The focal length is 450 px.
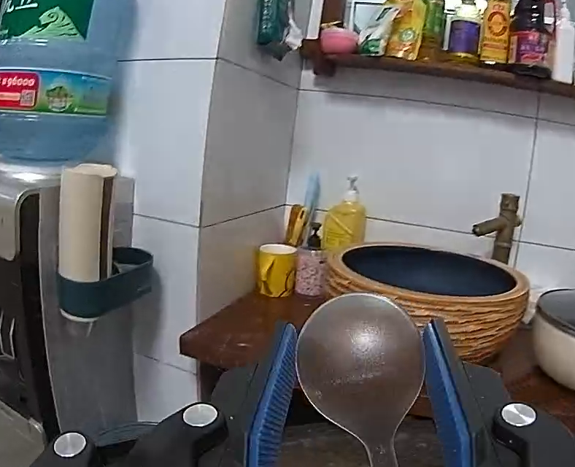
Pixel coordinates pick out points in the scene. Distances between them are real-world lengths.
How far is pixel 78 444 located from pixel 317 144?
1.078 m

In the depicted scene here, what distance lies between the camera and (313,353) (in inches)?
4.89

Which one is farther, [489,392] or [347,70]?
[347,70]

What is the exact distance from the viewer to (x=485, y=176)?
971mm

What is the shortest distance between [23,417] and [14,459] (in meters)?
0.172

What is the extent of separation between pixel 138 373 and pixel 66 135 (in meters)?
0.523

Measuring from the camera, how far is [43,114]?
2.117ft

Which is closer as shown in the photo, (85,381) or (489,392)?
(489,392)

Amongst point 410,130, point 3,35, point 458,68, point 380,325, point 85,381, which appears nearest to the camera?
point 380,325

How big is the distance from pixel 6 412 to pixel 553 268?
1.245 m

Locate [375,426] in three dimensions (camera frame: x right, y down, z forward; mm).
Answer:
(22, 53, 113)

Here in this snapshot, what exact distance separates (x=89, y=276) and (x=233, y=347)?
0.270 m

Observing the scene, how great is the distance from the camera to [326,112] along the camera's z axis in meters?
1.088

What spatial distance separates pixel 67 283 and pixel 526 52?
0.968 m

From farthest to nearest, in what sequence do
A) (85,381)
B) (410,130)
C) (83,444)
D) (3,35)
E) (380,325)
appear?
(410,130) → (85,381) → (3,35) → (380,325) → (83,444)

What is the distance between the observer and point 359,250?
91.8cm

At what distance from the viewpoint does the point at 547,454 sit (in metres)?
0.060

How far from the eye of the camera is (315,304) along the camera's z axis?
0.968 meters

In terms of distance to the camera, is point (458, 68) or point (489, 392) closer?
point (489, 392)

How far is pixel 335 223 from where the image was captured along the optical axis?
1.041 meters

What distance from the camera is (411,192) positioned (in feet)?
3.417

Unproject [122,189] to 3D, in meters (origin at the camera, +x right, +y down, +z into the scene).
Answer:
(-0.318, -0.081, 0.817)

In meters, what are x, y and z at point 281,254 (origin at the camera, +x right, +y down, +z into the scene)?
(-0.014, 0.046, 0.998)
